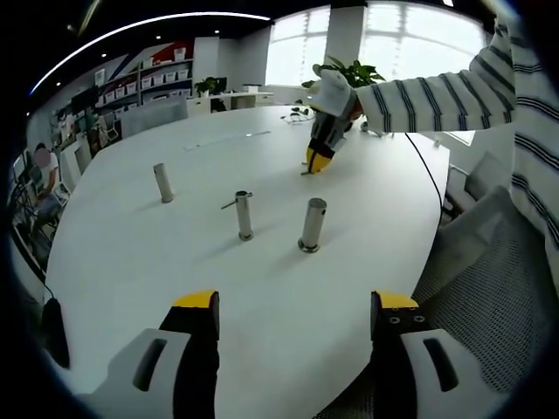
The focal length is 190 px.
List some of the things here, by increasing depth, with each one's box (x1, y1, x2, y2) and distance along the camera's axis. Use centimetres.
1. silver metal cylinder: [235, 191, 253, 241], 18.4 cm
2. silver metal cylinder: [298, 198, 327, 253], 21.2 cm
3. silver metal cylinder: [153, 163, 174, 203], 25.6 cm
4. white desk: [47, 106, 439, 419], 27.5 cm
5. green potted plant: [301, 56, 385, 92], 64.8 cm
6. green potted plant: [194, 77, 217, 97], 233.9 cm

